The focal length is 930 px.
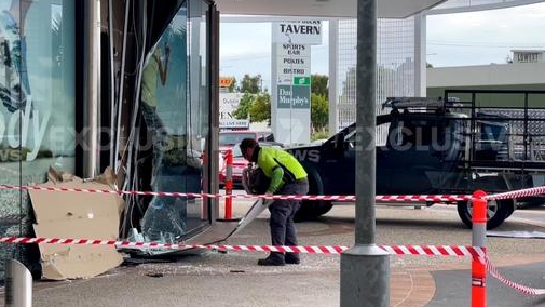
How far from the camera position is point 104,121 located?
36.7 ft

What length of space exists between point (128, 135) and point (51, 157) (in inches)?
66.7

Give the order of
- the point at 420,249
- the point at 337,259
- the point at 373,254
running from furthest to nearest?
the point at 337,259, the point at 420,249, the point at 373,254

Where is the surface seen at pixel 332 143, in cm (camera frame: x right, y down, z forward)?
(107, -18, 1648)

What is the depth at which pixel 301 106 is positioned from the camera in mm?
27428

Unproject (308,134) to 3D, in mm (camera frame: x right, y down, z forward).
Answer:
(1085, -577, 28463)

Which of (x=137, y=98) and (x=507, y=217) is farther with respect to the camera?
(x=507, y=217)

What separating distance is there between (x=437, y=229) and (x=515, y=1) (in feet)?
31.7

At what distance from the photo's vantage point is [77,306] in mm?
8409

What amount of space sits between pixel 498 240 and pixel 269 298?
246 inches

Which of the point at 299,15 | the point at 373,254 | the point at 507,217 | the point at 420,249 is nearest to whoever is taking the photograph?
the point at 373,254

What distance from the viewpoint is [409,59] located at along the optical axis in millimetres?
25482

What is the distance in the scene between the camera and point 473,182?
1529cm

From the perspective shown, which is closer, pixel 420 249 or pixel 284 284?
pixel 420 249

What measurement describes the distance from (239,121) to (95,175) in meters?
36.9

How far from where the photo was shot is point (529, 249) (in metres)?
13.3

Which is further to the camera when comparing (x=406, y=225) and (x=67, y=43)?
(x=406, y=225)

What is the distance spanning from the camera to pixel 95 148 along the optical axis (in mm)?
10654

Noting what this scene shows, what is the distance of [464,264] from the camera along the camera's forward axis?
1158 centimetres

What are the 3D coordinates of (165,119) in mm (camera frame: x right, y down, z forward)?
(-1453, -462, 12628)

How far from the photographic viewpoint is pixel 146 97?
12141 mm

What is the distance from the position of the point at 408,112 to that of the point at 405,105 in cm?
14

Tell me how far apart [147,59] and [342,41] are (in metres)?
16.6
